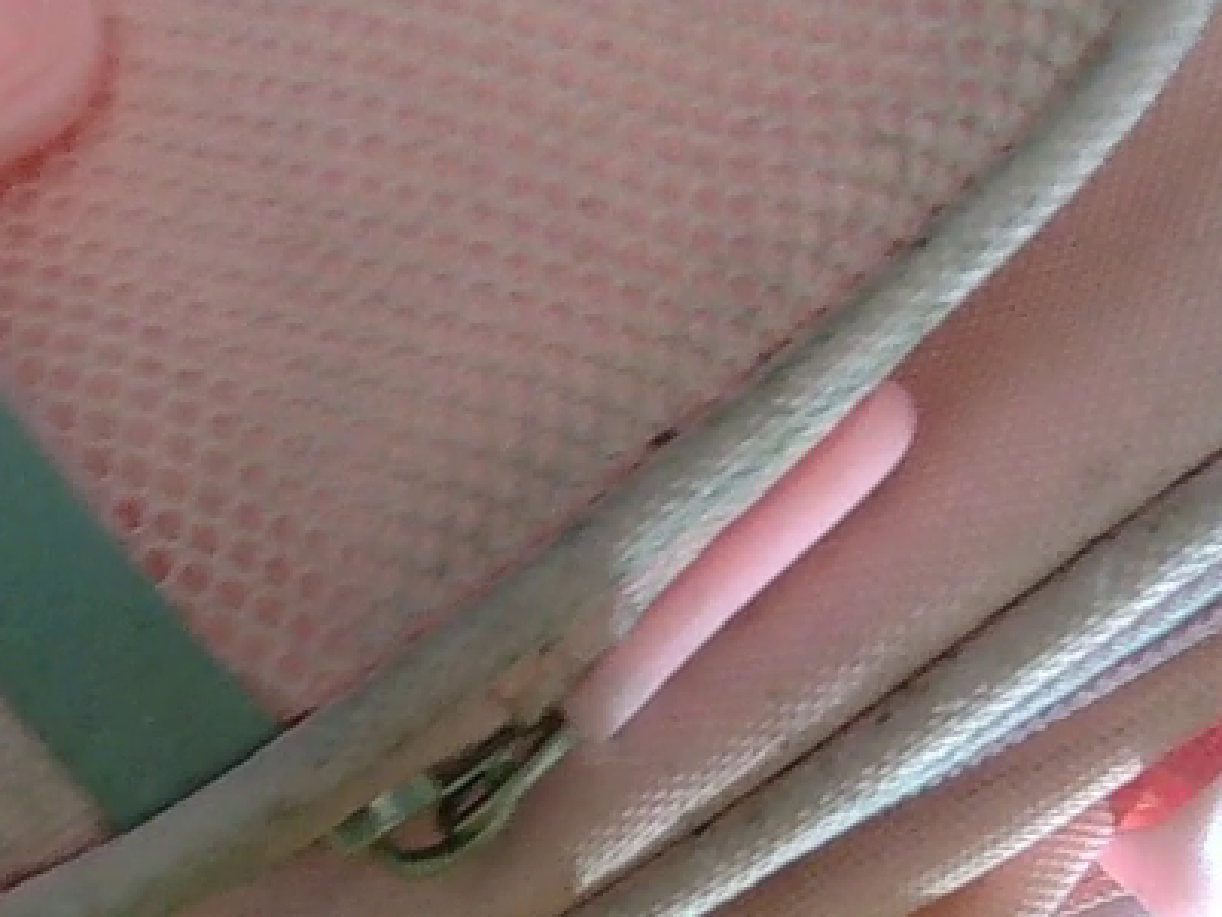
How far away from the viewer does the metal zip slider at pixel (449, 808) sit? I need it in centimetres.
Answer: 8 cm
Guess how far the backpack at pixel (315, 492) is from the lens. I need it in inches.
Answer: 3 in
